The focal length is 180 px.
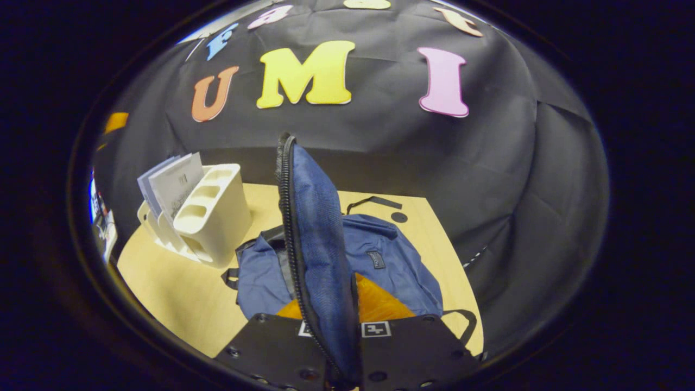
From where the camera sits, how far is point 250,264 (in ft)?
1.02

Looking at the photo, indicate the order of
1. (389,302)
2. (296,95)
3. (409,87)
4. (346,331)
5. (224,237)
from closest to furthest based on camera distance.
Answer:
1. (346,331)
2. (389,302)
3. (224,237)
4. (409,87)
5. (296,95)

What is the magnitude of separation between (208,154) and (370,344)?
3.083ft

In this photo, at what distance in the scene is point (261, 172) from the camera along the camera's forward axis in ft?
2.18

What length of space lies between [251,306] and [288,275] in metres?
0.10

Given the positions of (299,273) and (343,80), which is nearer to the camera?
(299,273)

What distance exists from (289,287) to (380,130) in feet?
1.76

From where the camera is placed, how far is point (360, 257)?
1.157 ft

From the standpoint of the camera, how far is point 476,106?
14.50 inches

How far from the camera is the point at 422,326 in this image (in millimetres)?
61

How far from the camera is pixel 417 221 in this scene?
508mm

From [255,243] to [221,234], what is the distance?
0.08m

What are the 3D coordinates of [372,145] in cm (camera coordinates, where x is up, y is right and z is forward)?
(24.5, 9.0, 53.6)

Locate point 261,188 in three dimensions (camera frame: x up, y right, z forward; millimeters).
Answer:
(110, -339, 671)

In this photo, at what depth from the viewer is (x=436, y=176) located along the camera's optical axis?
56.4 centimetres

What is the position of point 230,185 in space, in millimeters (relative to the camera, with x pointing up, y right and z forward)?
(71, -272, 361)

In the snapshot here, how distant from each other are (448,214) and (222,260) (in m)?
0.77

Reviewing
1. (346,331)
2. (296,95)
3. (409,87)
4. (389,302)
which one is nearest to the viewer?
(346,331)

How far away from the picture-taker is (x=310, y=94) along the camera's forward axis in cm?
46.8

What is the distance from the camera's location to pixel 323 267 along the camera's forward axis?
7.4 centimetres

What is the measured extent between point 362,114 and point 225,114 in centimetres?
56.3

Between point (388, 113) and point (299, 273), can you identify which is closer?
point (299, 273)
